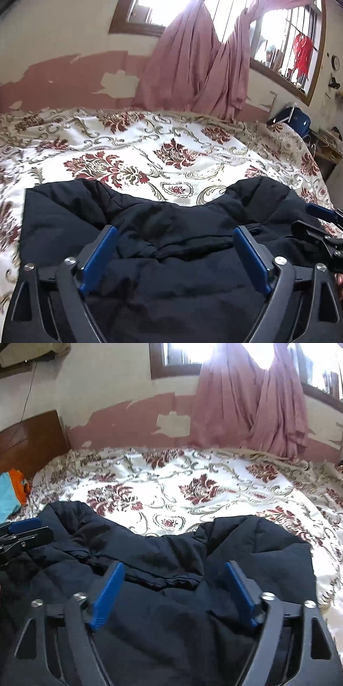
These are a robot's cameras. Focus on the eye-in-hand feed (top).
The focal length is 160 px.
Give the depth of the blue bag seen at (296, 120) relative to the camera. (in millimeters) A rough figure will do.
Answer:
938 mm
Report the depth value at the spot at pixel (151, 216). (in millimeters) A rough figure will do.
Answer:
223 mm
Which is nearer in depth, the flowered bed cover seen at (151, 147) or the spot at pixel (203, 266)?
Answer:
The spot at pixel (203, 266)
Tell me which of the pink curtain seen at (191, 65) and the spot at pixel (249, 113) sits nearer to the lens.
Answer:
The pink curtain seen at (191, 65)
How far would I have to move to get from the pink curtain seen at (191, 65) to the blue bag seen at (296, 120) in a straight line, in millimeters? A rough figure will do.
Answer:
883 mm
